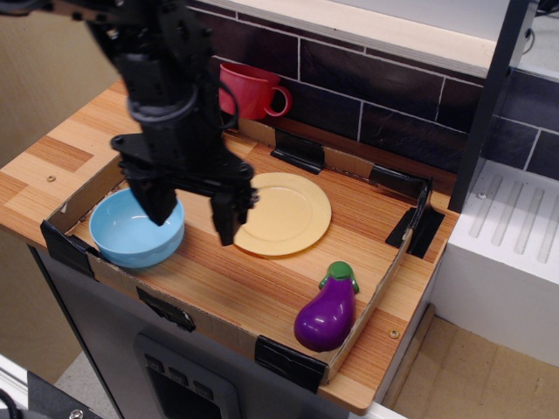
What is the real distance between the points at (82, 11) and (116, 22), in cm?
2.4
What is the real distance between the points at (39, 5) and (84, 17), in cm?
5.5
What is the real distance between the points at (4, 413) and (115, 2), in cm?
20.1
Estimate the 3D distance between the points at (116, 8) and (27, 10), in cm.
4.0
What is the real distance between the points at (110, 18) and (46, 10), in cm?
2.8
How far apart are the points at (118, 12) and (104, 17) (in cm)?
1.2
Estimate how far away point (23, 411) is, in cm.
26.0
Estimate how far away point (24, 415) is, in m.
0.259
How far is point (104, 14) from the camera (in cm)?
21.1
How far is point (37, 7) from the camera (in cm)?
18.1
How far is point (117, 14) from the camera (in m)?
0.212
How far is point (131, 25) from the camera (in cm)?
24.2
